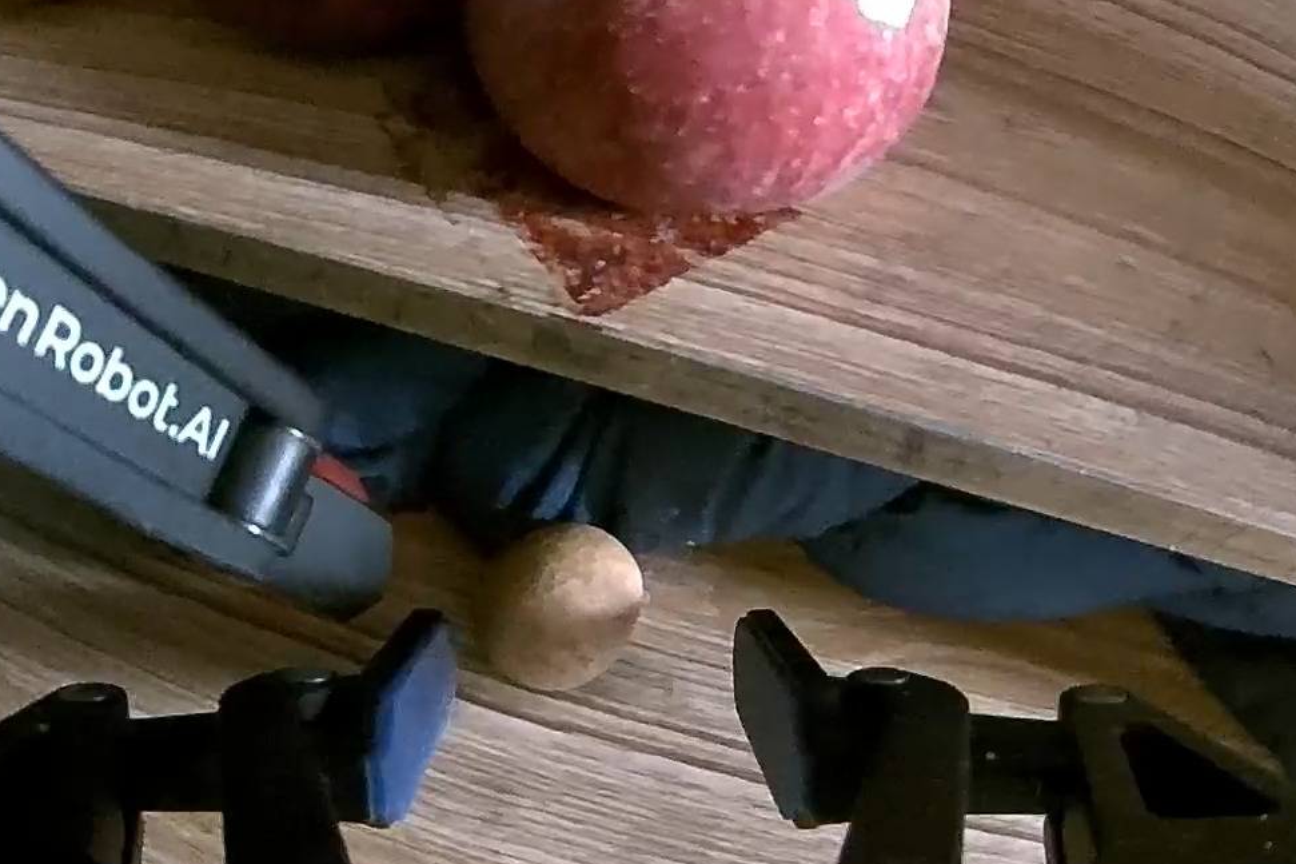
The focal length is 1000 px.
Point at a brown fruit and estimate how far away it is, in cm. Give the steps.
Location: (566, 604)
Edge pixels: (523, 686), (589, 527)
Size in the image = sqrt((589 - 523)^2 + (686 - 527)^2) = 172 px
Physical size ≈ 2.9 cm
Depth = focal length * physical size / size in the image = 1000 * 2.9 / 172 = 16.9 cm
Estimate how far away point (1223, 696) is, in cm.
17.2
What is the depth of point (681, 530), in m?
0.168
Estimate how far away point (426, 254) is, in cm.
13.8
